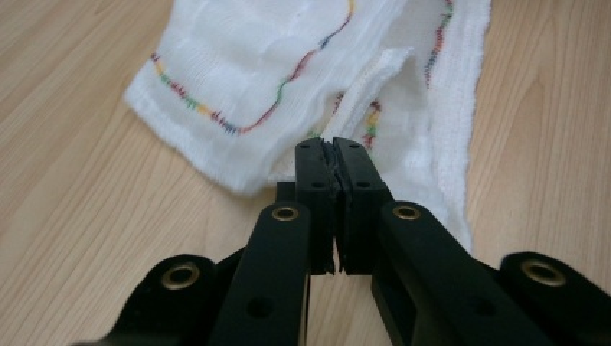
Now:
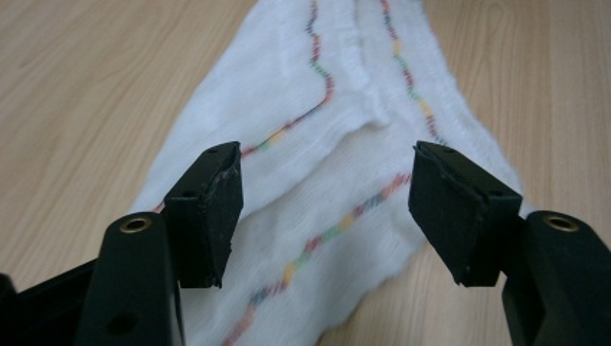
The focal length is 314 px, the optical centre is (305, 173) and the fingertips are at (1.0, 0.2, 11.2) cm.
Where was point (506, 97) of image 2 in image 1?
[570, 59]
